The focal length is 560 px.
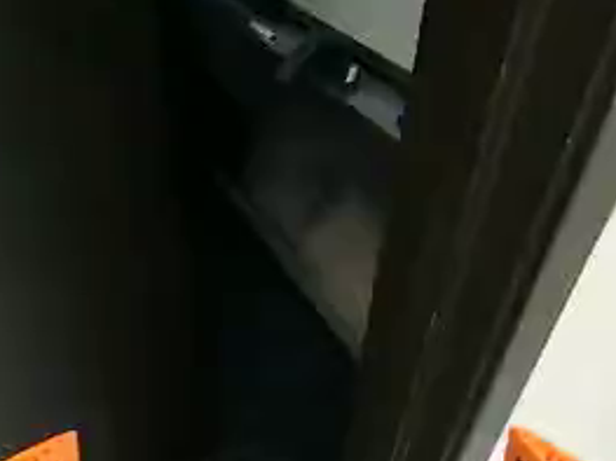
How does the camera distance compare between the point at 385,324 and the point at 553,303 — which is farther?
the point at 385,324

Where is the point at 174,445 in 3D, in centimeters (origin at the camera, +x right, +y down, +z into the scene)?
(-23.9, 38.3, 93.9)

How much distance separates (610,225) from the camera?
0.317 m

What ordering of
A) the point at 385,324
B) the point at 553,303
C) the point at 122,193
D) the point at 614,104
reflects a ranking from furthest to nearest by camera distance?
the point at 122,193 > the point at 385,324 > the point at 553,303 > the point at 614,104

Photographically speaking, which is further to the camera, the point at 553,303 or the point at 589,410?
the point at 589,410

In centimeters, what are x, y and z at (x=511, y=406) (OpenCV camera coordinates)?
(14.4, 12.5, 38.7)

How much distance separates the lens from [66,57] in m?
0.532

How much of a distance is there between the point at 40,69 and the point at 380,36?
533 mm

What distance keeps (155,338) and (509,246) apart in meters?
0.591

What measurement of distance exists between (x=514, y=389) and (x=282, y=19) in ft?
3.087

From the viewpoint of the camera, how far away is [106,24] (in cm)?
55.7

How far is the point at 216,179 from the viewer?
1923 millimetres

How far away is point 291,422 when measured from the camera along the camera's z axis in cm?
116.4

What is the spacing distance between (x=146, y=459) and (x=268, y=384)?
41.1 cm

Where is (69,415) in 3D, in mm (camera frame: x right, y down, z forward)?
(-312, 240, 685)

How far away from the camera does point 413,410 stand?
429 millimetres

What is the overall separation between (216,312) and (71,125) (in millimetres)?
928

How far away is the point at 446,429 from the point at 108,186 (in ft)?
1.440

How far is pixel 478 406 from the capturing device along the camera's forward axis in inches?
14.51

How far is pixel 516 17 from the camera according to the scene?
0.281 metres

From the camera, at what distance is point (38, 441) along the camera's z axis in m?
0.660

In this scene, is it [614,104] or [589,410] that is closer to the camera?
[614,104]

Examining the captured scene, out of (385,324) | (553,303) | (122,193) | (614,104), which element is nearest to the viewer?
(614,104)
